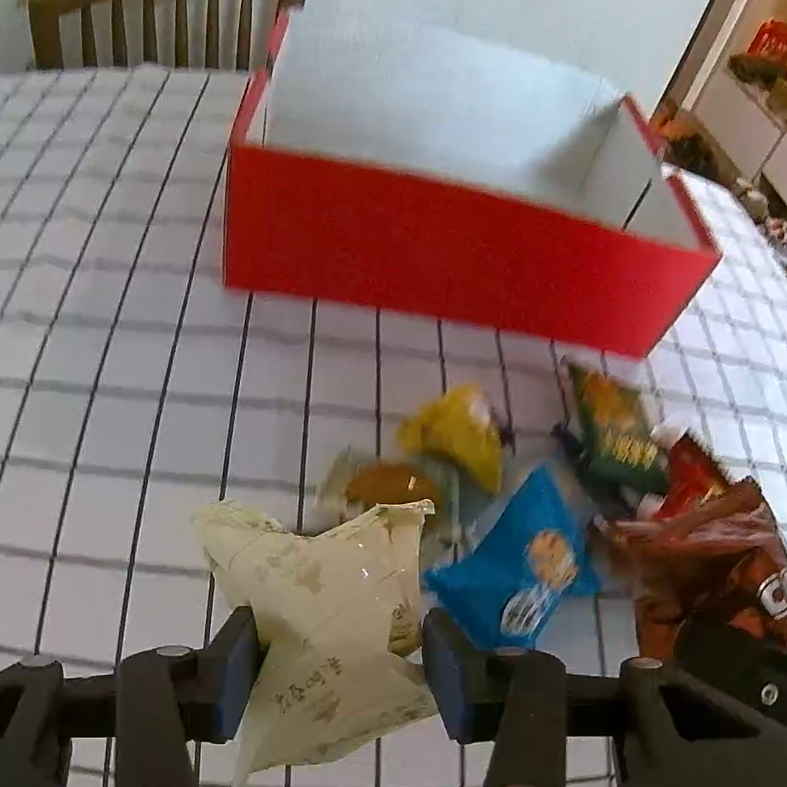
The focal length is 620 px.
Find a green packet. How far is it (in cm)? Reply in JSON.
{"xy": [618, 427], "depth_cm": 30.5}
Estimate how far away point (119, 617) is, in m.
0.26
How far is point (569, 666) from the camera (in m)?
0.28
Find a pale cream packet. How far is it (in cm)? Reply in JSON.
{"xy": [327, 584], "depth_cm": 13.5}
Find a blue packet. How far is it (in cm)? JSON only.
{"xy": [522, 572], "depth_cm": 25.1}
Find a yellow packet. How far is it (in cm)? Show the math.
Location: (460, 436)
Edge pixels: (447, 461), (481, 391)
Apparent span = √((481 − 447)² + (461 − 391)²) = 78 px
Physical span ≈ 3.7 cm
Depth = focal length × physical span / apparent span = 620 × 3.7 / 78 = 29.4 cm
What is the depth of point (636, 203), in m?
0.38
